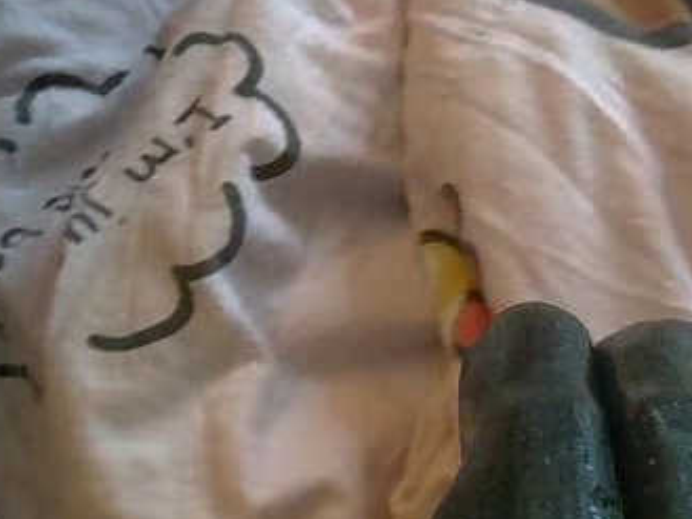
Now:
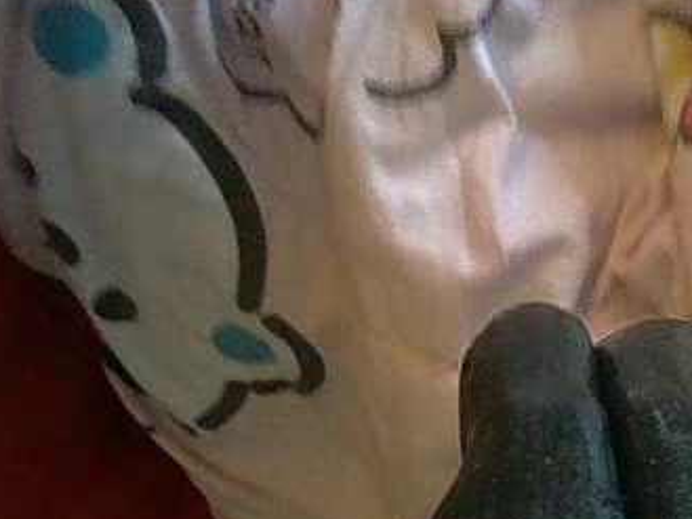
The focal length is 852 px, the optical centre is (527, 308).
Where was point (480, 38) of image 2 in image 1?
[222, 276]
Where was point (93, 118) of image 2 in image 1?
out of view
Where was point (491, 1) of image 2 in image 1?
[230, 235]
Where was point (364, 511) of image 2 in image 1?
out of view
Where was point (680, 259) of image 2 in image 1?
hidden
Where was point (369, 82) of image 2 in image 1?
[93, 334]
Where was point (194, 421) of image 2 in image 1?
out of view
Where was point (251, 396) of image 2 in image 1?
out of view
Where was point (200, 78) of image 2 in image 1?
out of view
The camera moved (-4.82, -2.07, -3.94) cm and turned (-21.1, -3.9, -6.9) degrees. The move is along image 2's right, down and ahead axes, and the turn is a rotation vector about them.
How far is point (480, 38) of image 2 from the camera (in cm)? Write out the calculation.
Match in image 1: (222, 276)
Lens distortion: small
Without the rotation = (222, 276) rotated by (21.1, 3.9, 6.9) degrees = (287, -90)
Shift in x = 287 - 480 = -193 px
Pixels from centre = 287 - 527 = -240 px
Depth = (focal length * move right - pixels from centre * move ahead) / shift = (852 * (-4.82) - (-240) * (-3.94)) / (-193) = (-4106.64 - 945.6) / (-193) = -5052.24 / (-193) = 26.2 cm
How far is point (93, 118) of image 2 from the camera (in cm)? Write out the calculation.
Match in image 1: out of view, so can't triangulate
Estimated depth ~ 29.8 cm
